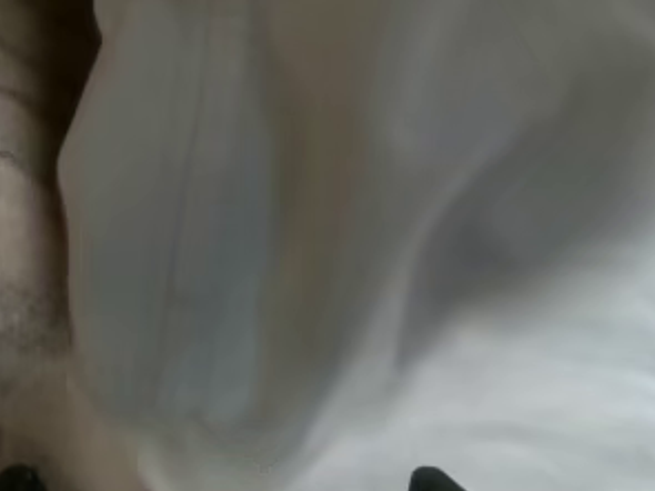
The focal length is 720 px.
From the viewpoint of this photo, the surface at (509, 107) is 11.2 cm away.
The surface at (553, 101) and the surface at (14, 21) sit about 8.1 cm from each other.
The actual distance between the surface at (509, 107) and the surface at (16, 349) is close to 9.1 cm.
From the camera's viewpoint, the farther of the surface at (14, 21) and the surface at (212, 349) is the surface at (212, 349).
